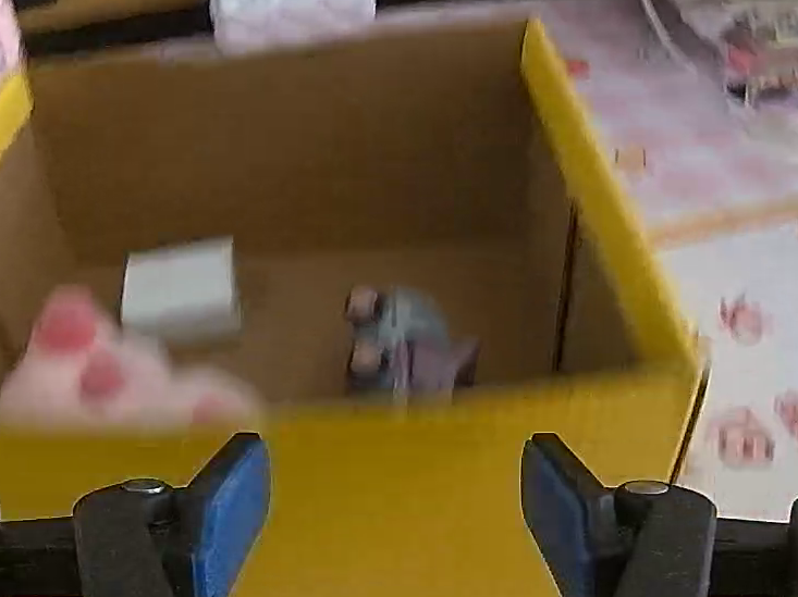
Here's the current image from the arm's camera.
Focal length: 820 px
Question: Does a 4 centimeters opening suffice to grasp the white block across its width? Write 1 for yes and 0 for no.
Answer: 0

Question: which one closer to camera, the yellow cardboard box or the pink plush paw? Reply in plain English.
Answer: For the yellow cardboard box versus the pink plush paw, closer to the camera is the yellow cardboard box.

